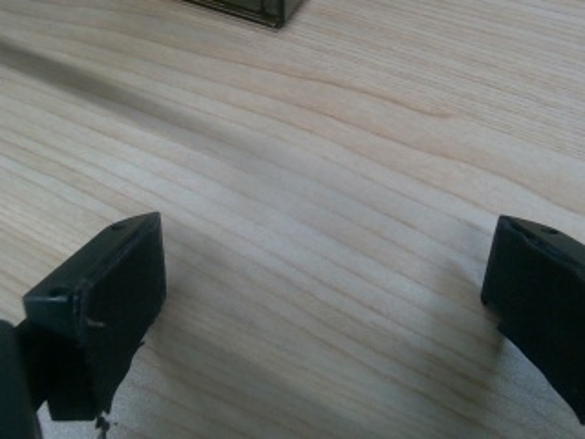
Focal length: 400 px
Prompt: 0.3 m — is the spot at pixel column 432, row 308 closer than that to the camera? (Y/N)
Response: Y.

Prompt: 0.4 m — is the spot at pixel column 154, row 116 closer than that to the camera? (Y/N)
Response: Y.

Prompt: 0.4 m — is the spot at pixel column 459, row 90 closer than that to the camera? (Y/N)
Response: Y.

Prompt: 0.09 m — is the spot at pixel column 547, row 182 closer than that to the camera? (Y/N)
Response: N.

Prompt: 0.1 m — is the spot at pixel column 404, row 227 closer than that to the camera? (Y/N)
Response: N.

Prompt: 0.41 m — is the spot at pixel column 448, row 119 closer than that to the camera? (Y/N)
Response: Y.

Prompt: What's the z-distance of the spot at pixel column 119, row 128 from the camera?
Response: Approximately 0.164 m.

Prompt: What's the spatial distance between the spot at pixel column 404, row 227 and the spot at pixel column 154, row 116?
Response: The distance is about 0.112 m.

